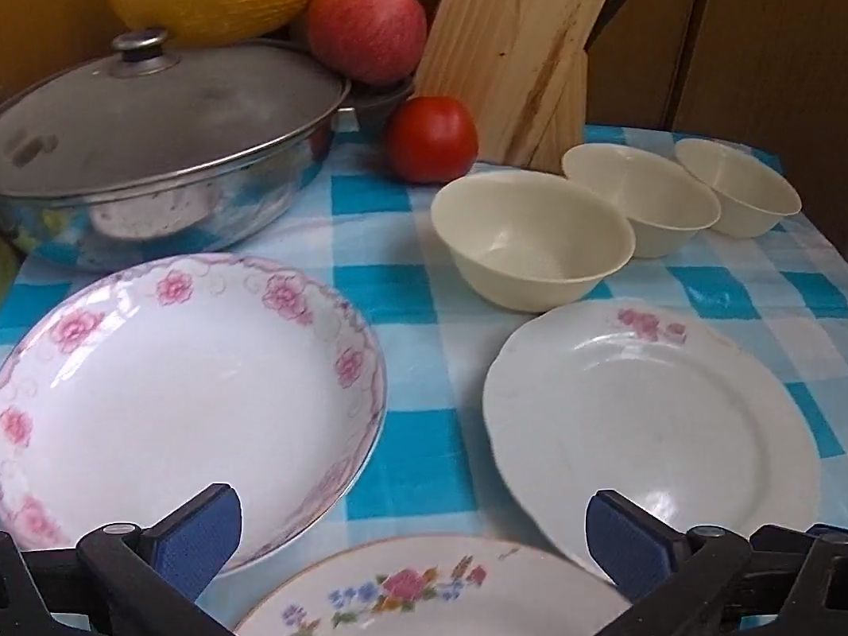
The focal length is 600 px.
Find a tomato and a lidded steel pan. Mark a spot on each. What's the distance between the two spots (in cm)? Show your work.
Tomato: pixel (431, 141), depth ≈ 39.8 cm
Lidded steel pan: pixel (149, 141), depth ≈ 28.0 cm
Gap in the image plane ≈ 15.8 cm
Depth gap = 39.8 - 28.0 = 11.8 cm
Total distance = sqrt(gap in the image plane^2 + depth gap^2) = sqrt(15.8^2 + 11.8^2) = 19.7 cm
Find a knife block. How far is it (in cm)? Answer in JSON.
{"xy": [524, 52], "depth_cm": 40.0}
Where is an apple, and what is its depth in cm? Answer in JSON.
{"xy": [366, 25], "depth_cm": 33.2}
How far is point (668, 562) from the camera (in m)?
0.102
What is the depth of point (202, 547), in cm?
11.7
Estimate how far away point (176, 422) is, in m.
0.260
